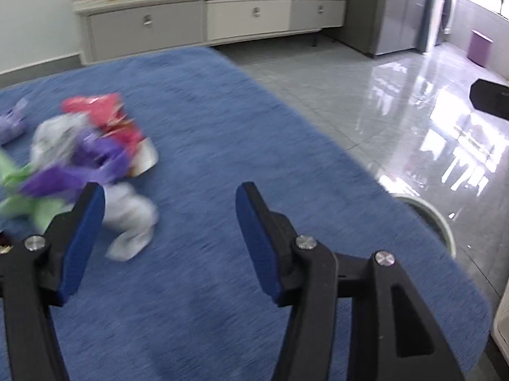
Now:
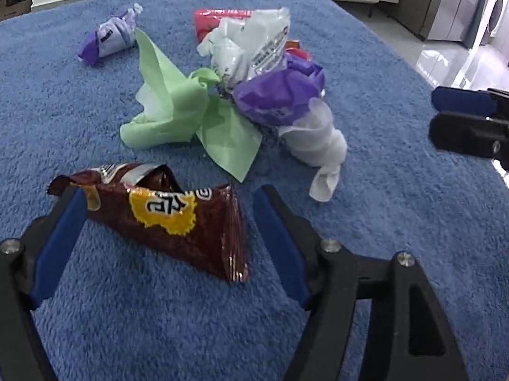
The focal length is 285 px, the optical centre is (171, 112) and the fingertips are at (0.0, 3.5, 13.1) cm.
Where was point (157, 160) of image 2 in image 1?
[16, 227]
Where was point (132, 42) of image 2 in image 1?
[17, 134]
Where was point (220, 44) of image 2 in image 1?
[31, 148]
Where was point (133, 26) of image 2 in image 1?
[18, 120]
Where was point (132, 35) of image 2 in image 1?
[14, 130]
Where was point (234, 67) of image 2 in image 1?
[35, 166]
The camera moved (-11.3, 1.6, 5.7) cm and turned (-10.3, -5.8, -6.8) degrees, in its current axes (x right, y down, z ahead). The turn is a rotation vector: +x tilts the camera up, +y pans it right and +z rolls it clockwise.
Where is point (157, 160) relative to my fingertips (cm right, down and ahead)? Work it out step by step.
Match in image 1: (16, 227)
Lens distortion: too large to triangulate
Estimated depth: about 17.5 cm
Right of the camera = (x - centre x) * depth / focal length = (157 - 171) * 17.5 / 285 = -0.9 cm
Down from the camera = (y - centre y) * depth / focal length = (160 - 112) * 17.5 / 285 = 2.9 cm
From the fingertips = (right, down, depth) - fingertips = (-0.9, 2.9, 17.5) - (0.0, 3.5, 13.1) = (-0.9, -0.6, 4.4) cm
Is that point where the fingertips would close? no
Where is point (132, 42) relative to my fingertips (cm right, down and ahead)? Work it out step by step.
Match in image 1: (17, 134)
Lens distortion: too large to triangulate
Estimated depth: about 25.7 cm
Right of the camera: about -3.6 cm
Down from the camera: about -6.5 cm
From the fingertips = (right, down, depth) - fingertips = (-3.6, -6.5, 25.7) - (0.0, 3.5, 13.1) = (-3.6, -10.0, 12.6) cm
Is that point where the fingertips would close? no
